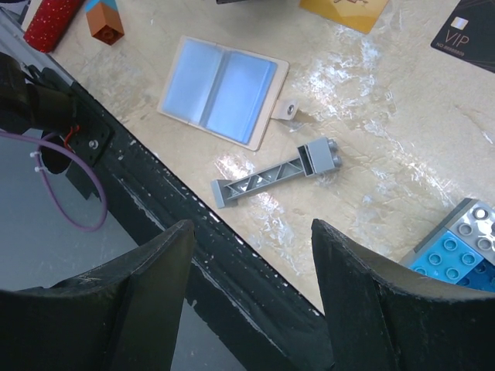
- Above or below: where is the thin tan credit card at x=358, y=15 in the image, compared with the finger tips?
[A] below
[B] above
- B
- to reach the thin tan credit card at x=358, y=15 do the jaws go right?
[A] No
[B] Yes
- B
